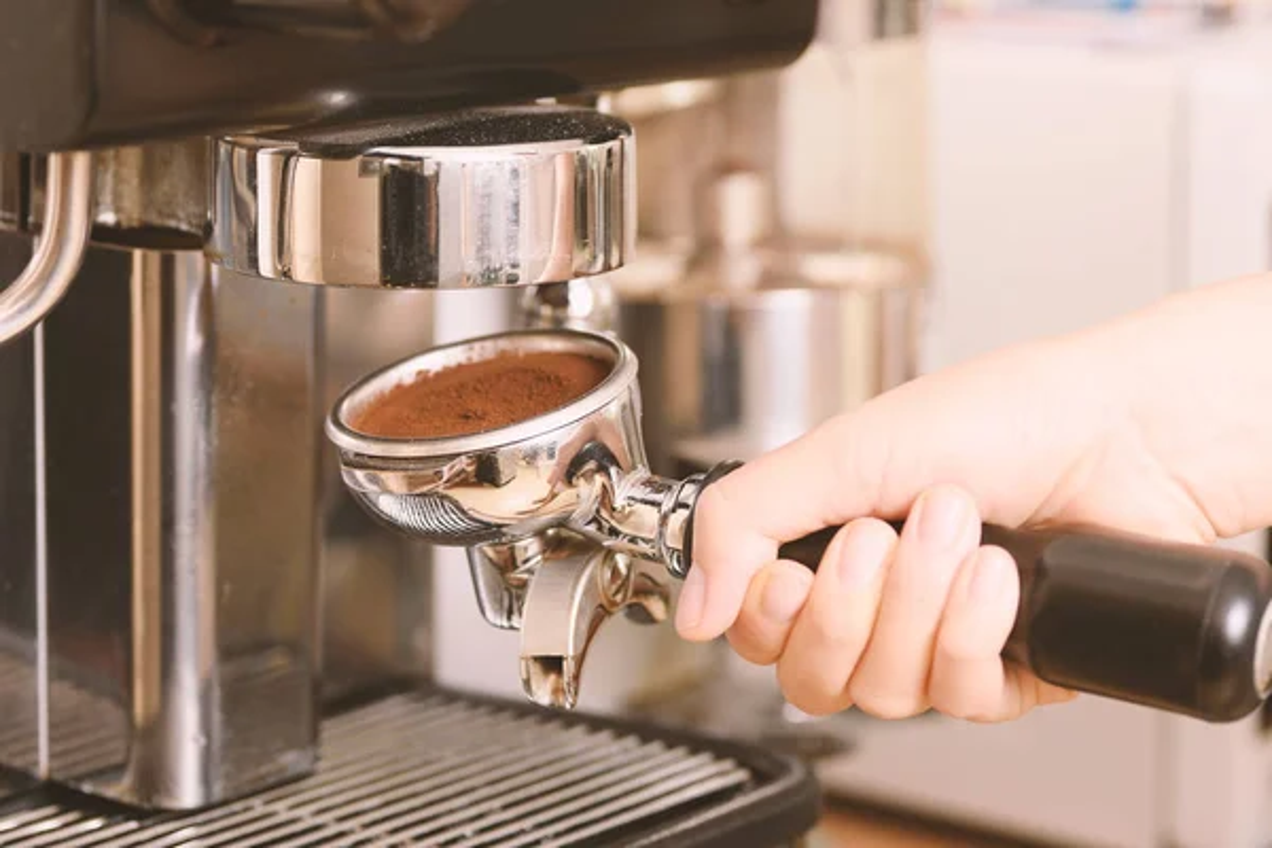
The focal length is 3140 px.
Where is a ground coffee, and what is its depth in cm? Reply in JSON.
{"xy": [480, 395], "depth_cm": 68.0}
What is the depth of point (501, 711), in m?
0.85
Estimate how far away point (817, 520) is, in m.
0.66
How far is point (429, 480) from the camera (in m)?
0.64
